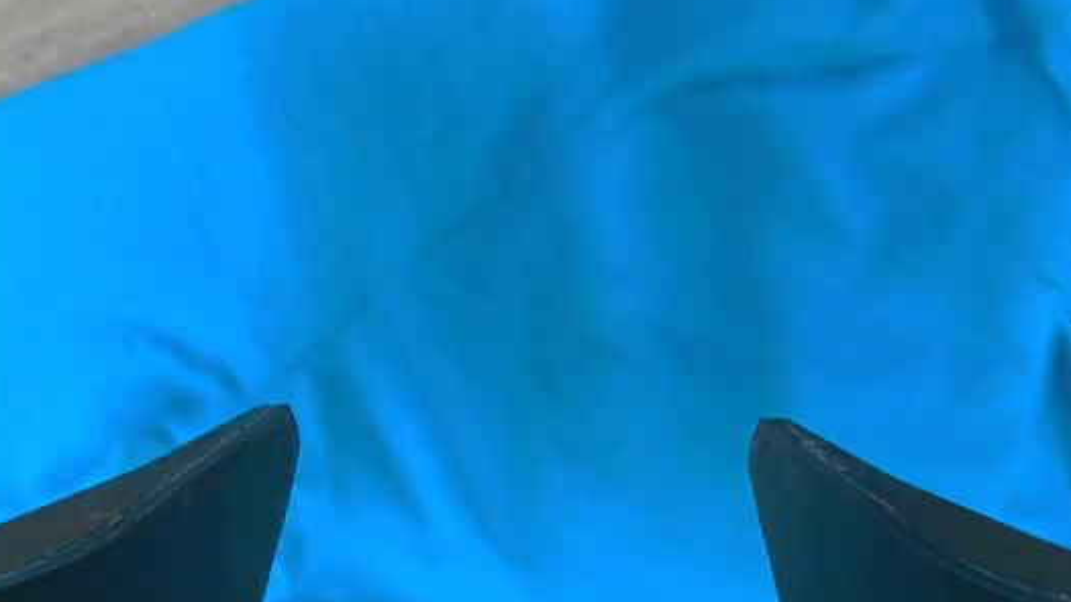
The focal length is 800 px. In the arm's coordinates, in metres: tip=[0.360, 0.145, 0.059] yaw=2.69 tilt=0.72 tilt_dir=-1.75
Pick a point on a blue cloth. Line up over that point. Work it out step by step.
Blue cloth: at (641, 160)
Spot straight below the gripper: (560, 386)
Gap right in the picture ≈ 0.018 m
Gap up in the picture ≈ 0.053 m
Picture right, in the arm's axes = (cos(yaw), sin(yaw)) = (cos(2.69), sin(2.69)) = (-0.900, 0.436)
Picture up, in the arm's axes = (-sin(yaw), cos(yaw)) = (-0.436, -0.900)
Move = gap right × picture right + gap up × picture up = 0.018 × (-0.900, 0.436) + 0.053 × (-0.436, -0.900) = (-0.039, -0.040) m
Goal = tip + move = (0.360, 0.145) + (-0.039, -0.040) = (0.321, 0.105) m
Length of the move = √((-0.039)² + (-0.040)²) = 0.056 m
Lined up already (within 0.02 m)? 0.056 ≥ 0.02, so no
